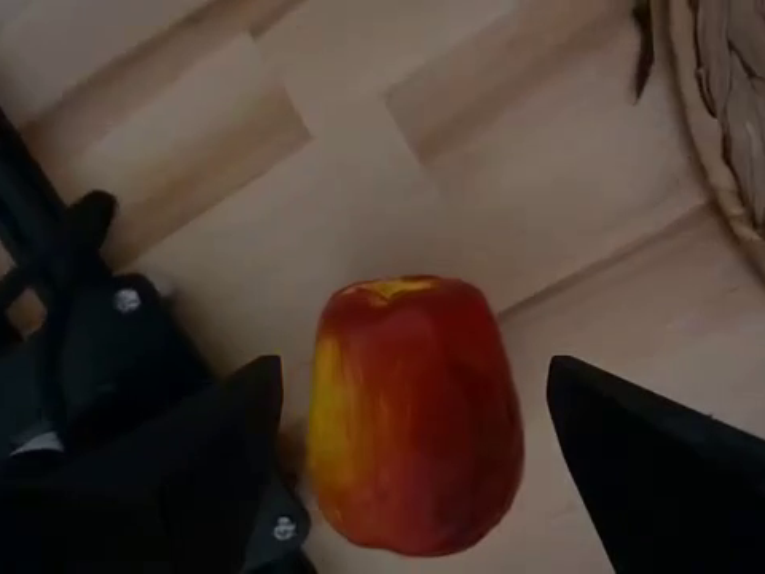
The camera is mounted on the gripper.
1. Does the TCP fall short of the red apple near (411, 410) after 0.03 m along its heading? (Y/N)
N
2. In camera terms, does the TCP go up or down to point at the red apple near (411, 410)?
That's a move down.
